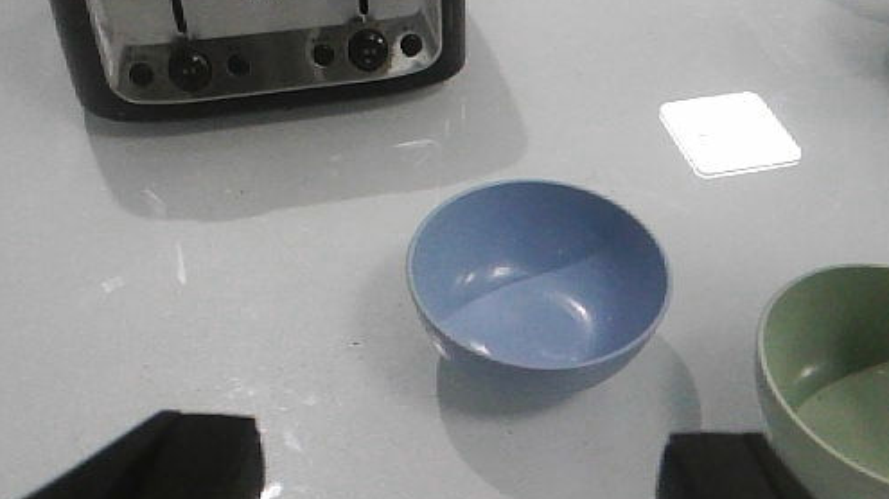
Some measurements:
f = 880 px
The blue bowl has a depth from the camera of 50.7 centimetres.
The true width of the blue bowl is 13.1 centimetres.
